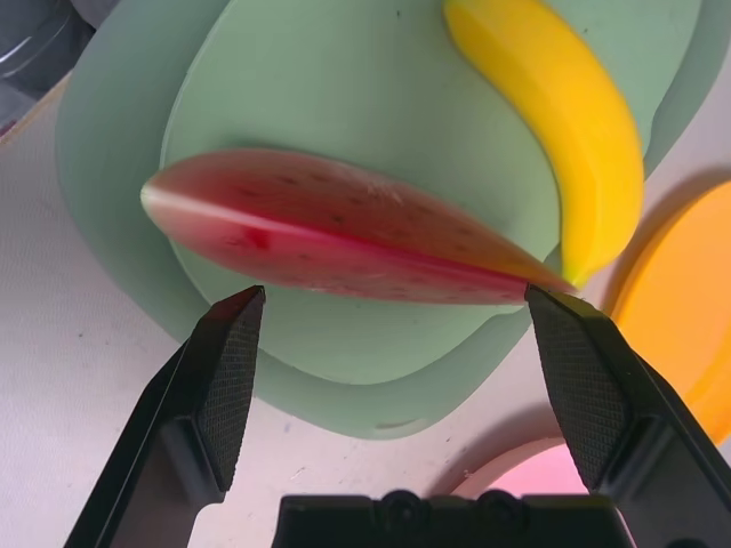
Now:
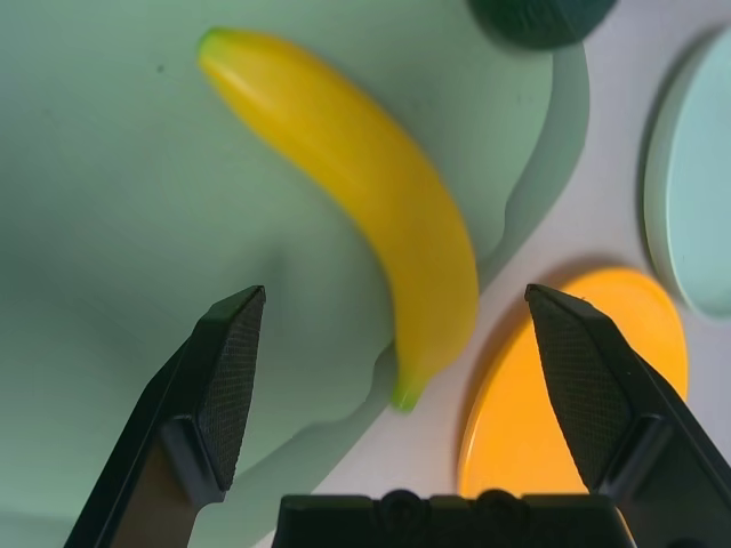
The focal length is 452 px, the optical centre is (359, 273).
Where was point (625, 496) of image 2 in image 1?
on the gripper
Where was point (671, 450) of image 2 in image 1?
on the gripper
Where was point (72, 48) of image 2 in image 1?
[343, 21]
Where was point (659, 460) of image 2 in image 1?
on the gripper
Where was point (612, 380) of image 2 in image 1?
on the gripper
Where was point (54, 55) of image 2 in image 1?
[331, 28]
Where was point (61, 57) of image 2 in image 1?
[335, 29]
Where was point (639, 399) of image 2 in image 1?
on the gripper
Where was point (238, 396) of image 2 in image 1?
on the gripper
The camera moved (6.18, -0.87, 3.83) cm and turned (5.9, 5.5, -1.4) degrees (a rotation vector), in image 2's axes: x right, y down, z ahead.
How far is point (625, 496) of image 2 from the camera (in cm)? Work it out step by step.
Same point in image 1: it moves with the camera, so can't triangulate
Depth ≈ 8.3 cm
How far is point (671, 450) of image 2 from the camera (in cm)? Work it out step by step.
Same point in image 1: it moves with the camera, so can't triangulate
Depth ≈ 7.4 cm
